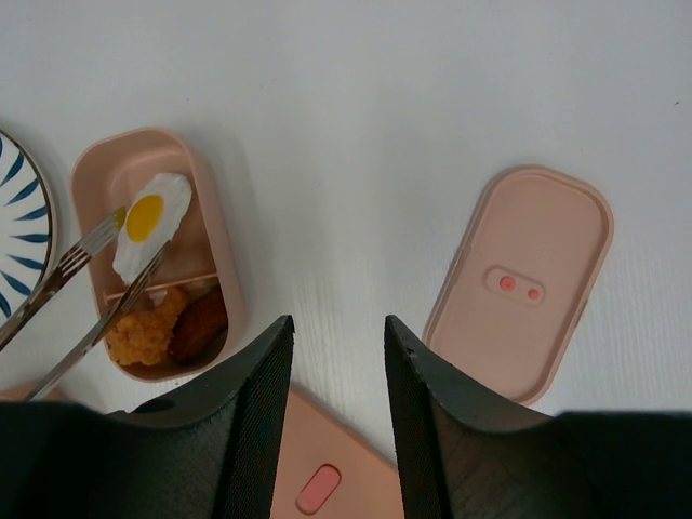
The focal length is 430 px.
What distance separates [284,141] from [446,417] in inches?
12.33

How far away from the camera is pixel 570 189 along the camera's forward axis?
1.054ft

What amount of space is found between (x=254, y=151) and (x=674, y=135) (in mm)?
326

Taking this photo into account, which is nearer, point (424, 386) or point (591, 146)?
point (424, 386)

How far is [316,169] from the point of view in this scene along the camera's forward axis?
34.5 centimetres

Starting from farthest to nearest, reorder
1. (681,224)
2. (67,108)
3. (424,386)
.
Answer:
(67,108) > (681,224) > (424,386)

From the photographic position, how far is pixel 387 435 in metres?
0.339

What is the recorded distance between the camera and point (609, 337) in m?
0.322

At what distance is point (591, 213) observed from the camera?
0.320 metres

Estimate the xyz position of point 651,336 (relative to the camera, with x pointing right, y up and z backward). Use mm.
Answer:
(233, -56, -319)

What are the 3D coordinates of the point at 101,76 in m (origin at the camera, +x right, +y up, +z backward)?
(-0.212, 0.162, -0.363)

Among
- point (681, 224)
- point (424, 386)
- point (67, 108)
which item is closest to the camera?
point (424, 386)

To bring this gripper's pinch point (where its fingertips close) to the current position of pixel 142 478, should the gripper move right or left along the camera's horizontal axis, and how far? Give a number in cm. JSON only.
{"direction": "left", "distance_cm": 1.8}

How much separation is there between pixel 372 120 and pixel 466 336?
187mm

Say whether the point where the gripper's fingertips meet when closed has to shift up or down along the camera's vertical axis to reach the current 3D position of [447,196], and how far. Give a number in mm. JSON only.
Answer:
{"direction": "up", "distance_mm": 73}

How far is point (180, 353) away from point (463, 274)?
23.2 centimetres

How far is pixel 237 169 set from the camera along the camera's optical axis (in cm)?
35.1

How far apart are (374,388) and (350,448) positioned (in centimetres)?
5.0

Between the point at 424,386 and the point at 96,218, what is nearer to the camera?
the point at 424,386

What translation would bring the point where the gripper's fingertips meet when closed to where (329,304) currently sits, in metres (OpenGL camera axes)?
(-0.010, -0.013, -0.195)

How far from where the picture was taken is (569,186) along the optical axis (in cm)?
32.1

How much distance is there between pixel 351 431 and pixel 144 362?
16.8cm

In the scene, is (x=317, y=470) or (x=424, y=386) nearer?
(x=424, y=386)

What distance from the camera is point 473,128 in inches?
13.06

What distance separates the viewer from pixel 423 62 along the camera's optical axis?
0.336 metres

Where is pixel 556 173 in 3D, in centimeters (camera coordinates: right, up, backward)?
(16.0, 6.8, -32.0)

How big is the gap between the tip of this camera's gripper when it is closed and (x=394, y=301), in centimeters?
19.5
